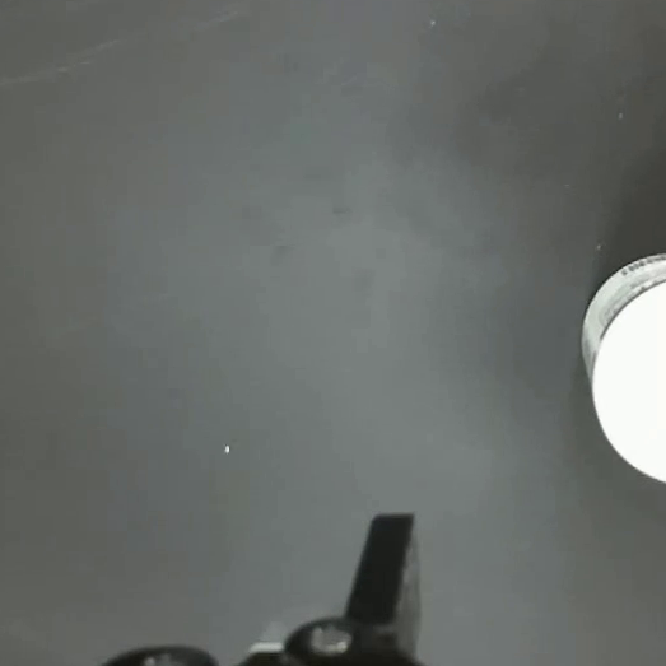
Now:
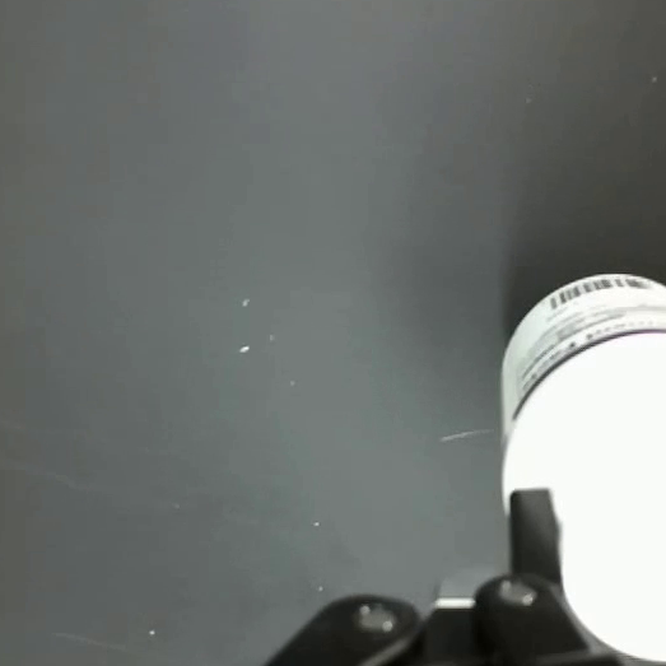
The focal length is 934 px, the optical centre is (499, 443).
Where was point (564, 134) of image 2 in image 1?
out of view
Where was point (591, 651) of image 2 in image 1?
on the gripper
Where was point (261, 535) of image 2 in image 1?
out of view
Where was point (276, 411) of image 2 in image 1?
out of view
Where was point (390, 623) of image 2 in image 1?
on the gripper
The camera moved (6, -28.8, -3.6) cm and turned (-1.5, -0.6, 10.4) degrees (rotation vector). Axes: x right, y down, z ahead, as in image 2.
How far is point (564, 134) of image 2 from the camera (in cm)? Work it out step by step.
In image 1: out of view, so can't triangulate
Depth ≈ 24.7 cm
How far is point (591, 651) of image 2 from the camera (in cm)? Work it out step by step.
In image 1: it moves with the camera, so can't triangulate
Depth ≈ 10.6 cm
